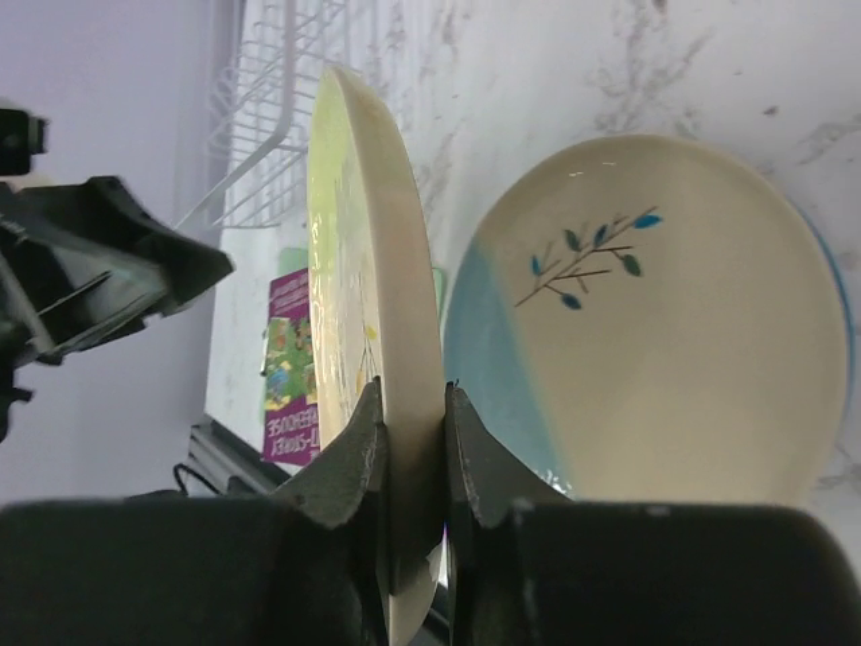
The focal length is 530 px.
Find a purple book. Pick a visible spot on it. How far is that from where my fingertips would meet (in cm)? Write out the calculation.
Where the fingertips would meet: at (421, 397), depth ≈ 14.9 cm
Purple book: at (291, 436), depth ≈ 52.8 cm
Forward = object depth − fingertip depth = 52.8 − 14.9 = 37.9 cm
Right of the fingertips ≈ -13.6 cm
Down from the fingertips ≈ 9.2 cm
Distance = √(forward² + right² + down²) = √(37.9² + (-13.6)² + 9.2²) = 41.3 cm
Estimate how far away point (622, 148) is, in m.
0.244
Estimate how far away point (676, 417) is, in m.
0.219
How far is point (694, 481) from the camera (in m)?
0.212
